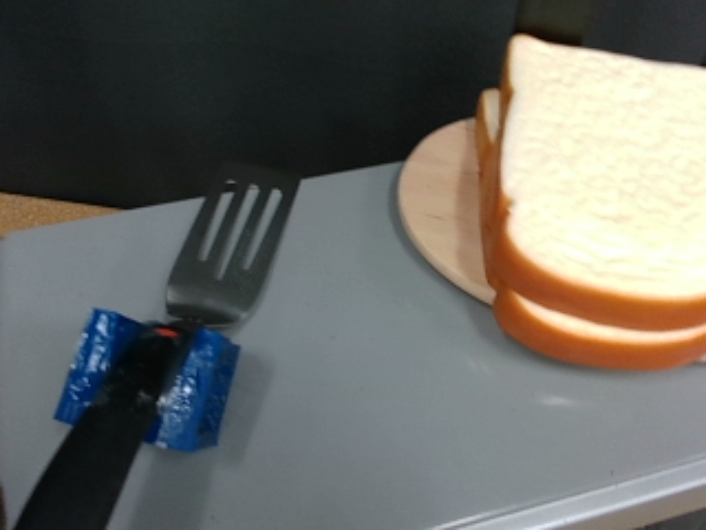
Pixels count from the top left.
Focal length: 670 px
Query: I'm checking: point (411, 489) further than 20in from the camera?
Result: No.
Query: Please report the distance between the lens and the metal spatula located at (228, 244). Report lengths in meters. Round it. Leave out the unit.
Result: 0.31
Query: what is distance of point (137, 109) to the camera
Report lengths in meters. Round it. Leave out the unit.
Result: 0.52
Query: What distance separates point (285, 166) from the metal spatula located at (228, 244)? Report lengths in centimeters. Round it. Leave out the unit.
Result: 25
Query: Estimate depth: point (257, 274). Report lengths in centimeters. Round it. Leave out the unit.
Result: 30
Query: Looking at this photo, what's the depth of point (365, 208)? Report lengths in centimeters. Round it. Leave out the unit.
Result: 33
